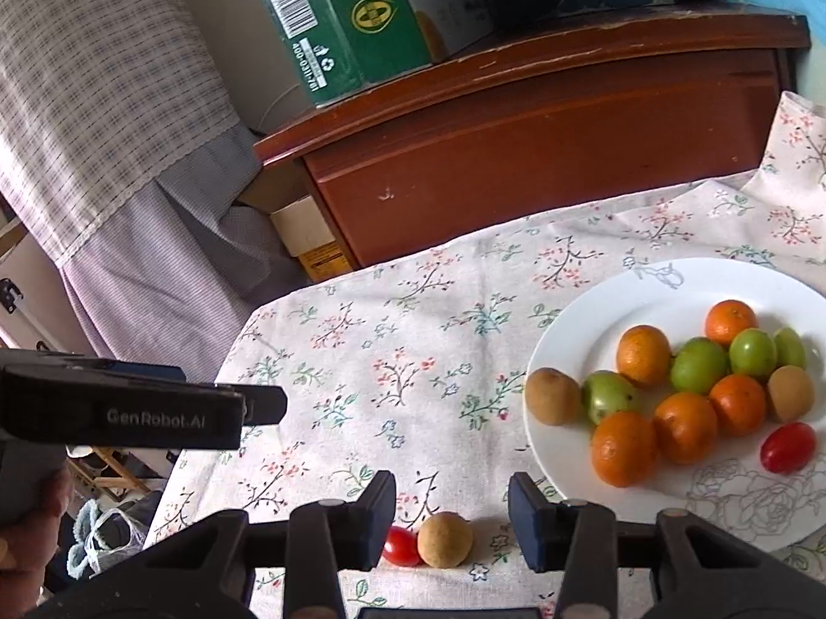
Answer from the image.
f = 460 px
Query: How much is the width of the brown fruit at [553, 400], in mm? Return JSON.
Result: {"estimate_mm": 28}
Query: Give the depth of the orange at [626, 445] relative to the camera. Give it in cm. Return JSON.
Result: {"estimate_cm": 18.4}
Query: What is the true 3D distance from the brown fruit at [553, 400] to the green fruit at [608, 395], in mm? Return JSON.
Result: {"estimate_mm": 27}
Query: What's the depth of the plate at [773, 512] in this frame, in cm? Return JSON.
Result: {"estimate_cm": 15.6}
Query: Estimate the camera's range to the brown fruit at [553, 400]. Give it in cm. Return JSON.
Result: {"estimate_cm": 21.9}
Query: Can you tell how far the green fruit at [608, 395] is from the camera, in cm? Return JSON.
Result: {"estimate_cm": 21.4}
